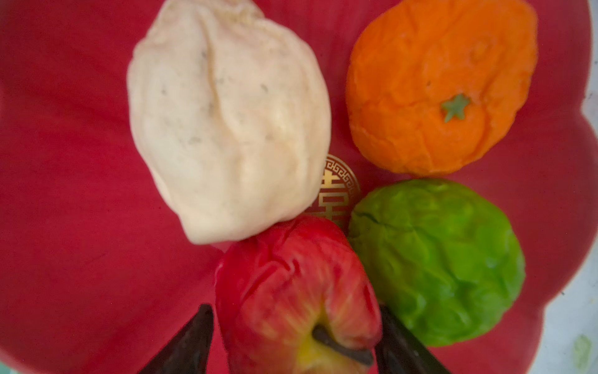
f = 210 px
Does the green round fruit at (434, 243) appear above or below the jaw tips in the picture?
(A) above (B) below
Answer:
(A) above
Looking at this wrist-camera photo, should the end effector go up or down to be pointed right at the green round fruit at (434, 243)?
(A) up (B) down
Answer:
(A) up
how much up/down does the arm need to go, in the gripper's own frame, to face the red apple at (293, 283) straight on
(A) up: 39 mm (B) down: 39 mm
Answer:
(A) up: 39 mm
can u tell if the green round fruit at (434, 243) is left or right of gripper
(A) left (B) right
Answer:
(B) right
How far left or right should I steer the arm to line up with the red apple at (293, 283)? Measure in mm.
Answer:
Right: 1 mm
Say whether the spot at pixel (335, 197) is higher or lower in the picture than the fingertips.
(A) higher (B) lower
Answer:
(A) higher
